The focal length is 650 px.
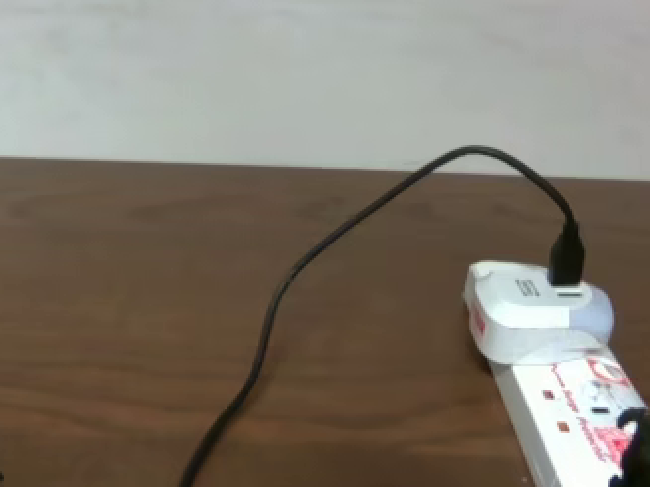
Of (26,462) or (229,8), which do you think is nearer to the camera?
(26,462)

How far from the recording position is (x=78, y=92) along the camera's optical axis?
0.586m

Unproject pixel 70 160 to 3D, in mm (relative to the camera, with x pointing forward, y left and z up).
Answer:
(617, 249, 82)

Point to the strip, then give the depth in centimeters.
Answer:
(569,438), 29.9 centimeters

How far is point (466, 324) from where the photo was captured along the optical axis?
1.350 ft

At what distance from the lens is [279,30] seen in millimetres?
566

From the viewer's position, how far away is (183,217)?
524 mm

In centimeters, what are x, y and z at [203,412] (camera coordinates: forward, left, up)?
(33.4, 6.4, -8.9)

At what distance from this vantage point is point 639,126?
61.7cm

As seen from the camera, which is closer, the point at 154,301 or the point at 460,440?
the point at 460,440

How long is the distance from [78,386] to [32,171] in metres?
0.319

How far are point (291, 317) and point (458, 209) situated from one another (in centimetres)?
20.8

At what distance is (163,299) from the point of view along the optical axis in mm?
423

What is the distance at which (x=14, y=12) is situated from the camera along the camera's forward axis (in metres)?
0.551

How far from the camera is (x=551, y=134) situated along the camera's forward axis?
61.9cm

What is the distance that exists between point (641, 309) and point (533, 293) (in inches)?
5.36

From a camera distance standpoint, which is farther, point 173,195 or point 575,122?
point 575,122

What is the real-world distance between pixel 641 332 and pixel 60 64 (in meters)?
0.515
